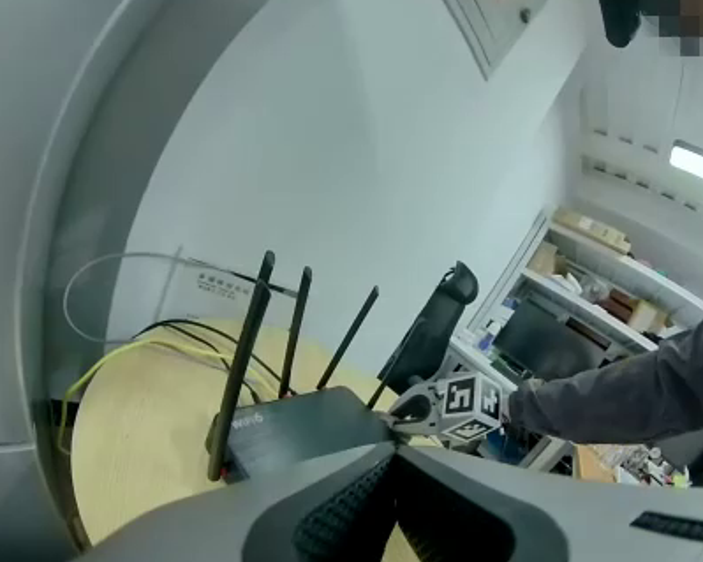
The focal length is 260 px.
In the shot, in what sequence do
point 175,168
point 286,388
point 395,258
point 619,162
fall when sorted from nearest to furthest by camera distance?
point 286,388, point 175,168, point 395,258, point 619,162

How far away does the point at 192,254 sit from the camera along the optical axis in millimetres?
499

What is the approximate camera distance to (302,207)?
584 mm

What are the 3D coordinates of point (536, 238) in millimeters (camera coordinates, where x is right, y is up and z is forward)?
(1433, 370, 1776)

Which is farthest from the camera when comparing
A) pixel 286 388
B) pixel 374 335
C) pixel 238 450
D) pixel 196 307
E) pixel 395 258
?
pixel 374 335

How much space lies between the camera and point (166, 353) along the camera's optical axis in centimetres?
35.9

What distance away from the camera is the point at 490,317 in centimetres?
190.1

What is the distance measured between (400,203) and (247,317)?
623 millimetres

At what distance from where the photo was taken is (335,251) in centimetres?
68.5

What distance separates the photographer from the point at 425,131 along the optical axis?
0.65 meters

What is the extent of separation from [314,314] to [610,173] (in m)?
2.99

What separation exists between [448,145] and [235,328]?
739 mm

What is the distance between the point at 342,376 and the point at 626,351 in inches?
89.42

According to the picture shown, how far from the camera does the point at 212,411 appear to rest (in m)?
0.31

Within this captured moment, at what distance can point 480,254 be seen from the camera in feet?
5.11

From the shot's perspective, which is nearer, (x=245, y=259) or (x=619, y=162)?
(x=245, y=259)

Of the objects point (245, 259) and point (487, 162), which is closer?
point (245, 259)

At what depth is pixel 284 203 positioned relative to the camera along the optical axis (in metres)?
0.56

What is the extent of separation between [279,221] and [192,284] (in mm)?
218

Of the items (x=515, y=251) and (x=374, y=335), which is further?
(x=515, y=251)

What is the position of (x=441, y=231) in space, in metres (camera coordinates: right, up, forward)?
(0.306, 0.177, 0.883)

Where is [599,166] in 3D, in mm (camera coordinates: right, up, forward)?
(2325, 1212, 1819)

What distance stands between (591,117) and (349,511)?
2.83m
